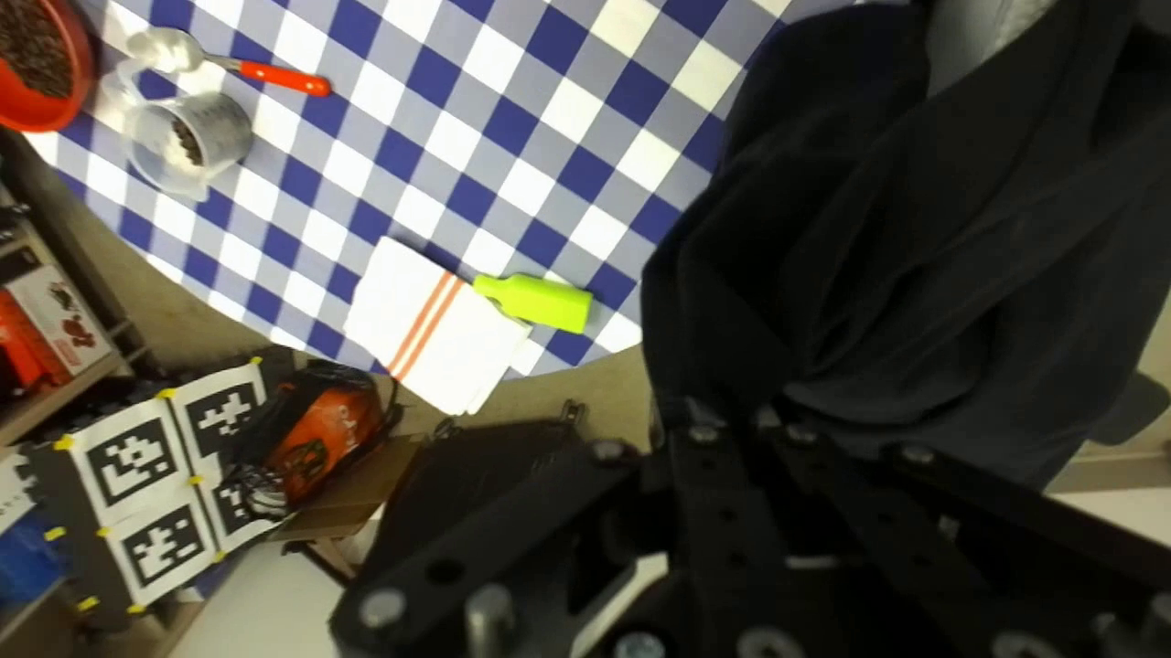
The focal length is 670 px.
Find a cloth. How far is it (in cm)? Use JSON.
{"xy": [433, 330], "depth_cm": 71.1}
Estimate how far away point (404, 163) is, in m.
0.650
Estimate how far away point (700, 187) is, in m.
0.595
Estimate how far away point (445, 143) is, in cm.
63.1
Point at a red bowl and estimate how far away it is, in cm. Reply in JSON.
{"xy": [34, 112], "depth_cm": 68.1}
